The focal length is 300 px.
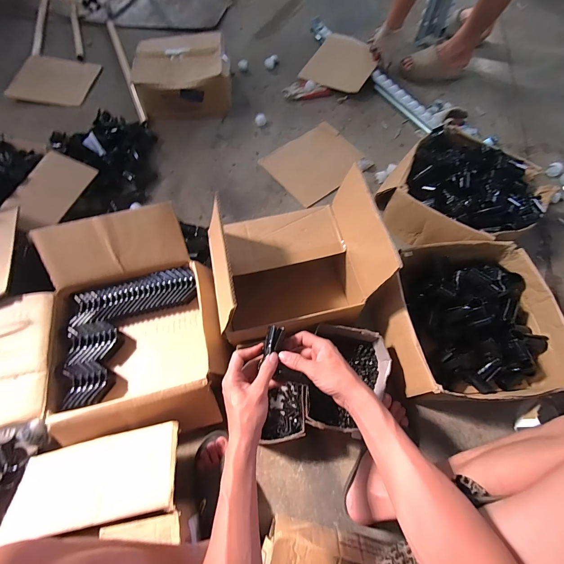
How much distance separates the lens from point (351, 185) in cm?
64.2

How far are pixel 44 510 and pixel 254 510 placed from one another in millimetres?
480

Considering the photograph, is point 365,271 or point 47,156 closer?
point 365,271

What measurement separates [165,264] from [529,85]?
1.424 m

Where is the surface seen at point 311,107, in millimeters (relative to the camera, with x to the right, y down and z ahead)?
(112, -665, 1132)

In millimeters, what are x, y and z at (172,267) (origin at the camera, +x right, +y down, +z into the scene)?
(-259, -35, 705)

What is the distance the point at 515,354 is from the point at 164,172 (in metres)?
1.091

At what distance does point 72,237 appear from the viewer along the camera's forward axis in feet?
2.125

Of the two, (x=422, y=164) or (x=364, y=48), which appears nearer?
(x=422, y=164)

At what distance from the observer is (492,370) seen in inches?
25.92

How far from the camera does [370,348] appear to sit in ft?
2.298

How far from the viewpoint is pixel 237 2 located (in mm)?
1447

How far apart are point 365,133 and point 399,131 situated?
11.4cm

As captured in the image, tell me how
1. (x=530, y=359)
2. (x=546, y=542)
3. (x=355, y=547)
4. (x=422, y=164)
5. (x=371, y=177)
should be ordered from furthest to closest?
1. (x=371, y=177)
2. (x=422, y=164)
3. (x=530, y=359)
4. (x=355, y=547)
5. (x=546, y=542)

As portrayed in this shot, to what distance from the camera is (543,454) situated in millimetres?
341

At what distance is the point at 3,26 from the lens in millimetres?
1242

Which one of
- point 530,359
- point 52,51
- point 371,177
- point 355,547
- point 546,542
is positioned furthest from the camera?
point 52,51

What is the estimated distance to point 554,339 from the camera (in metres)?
0.622

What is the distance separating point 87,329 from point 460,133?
1116mm

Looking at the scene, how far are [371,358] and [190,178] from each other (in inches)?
31.23

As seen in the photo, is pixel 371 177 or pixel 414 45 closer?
pixel 371 177

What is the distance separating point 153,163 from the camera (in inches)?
39.73

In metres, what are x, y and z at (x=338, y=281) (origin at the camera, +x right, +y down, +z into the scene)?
(0.149, -0.001, 0.787)
